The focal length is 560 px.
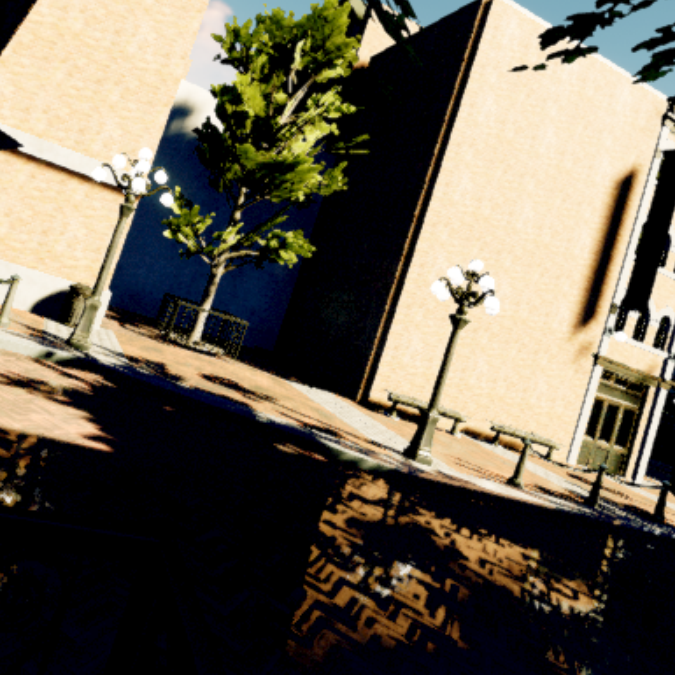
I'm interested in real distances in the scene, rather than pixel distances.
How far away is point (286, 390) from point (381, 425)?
222cm

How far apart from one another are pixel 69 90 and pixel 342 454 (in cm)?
906

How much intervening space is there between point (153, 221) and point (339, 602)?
15711 mm

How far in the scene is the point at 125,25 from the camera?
35.3ft

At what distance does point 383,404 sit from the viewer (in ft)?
51.4

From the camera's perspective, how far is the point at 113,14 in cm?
1061

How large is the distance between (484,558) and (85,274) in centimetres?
907

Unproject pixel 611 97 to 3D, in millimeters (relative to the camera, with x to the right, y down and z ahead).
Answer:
(8169, -7377, 17531)

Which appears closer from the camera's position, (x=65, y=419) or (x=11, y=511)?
(x=11, y=511)

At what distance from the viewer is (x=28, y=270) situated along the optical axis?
10798mm

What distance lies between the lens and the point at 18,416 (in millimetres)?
5651

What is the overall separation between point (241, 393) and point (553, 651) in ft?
21.6

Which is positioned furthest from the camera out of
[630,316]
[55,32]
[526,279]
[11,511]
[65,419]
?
[630,316]

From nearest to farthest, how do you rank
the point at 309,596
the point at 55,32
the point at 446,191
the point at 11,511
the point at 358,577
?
the point at 11,511
the point at 309,596
the point at 358,577
the point at 55,32
the point at 446,191

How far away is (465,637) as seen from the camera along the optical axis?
501cm

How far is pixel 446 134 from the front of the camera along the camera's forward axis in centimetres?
1528

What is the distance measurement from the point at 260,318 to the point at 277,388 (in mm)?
7696

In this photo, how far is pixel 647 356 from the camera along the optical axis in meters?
20.1

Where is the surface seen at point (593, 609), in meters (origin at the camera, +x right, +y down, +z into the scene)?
(2.59, 2.76, 6.92)

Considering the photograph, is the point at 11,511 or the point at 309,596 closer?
the point at 11,511

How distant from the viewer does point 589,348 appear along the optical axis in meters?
18.8

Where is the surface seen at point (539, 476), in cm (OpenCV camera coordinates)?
(441, 298, 1427)

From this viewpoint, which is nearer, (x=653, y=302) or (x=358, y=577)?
(x=358, y=577)
